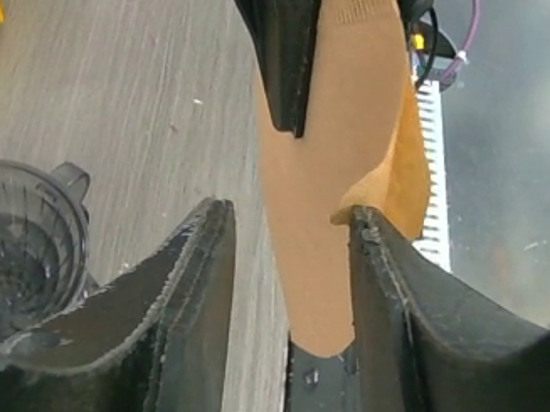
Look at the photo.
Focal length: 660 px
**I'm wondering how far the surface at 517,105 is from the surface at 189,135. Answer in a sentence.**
The distance from the surface at 189,135 to the surface at 517,105 is 0.324m.

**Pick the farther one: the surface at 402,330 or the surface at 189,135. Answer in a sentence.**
Between the surface at 402,330 and the surface at 189,135, the object deeper in the scene is the surface at 189,135.

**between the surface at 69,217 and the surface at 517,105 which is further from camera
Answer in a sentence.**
Comparing how far the surface at 69,217 and the surface at 517,105 are from the camera, the farther is the surface at 517,105.

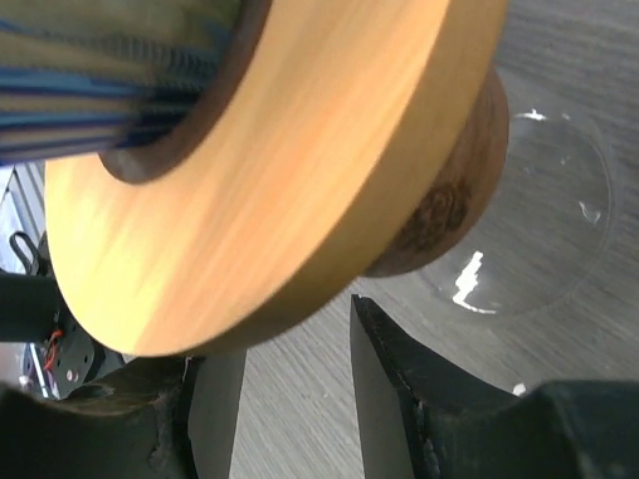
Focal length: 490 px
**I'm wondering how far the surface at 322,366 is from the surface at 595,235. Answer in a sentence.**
The distance from the surface at 595,235 to the surface at 322,366 is 0.132m.

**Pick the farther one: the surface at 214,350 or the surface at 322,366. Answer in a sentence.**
Between the surface at 214,350 and the surface at 322,366, the object deeper in the scene is the surface at 322,366.

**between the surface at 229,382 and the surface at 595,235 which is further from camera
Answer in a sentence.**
Comparing how far the surface at 229,382 and the surface at 595,235 are from the camera, the farther is the surface at 595,235.

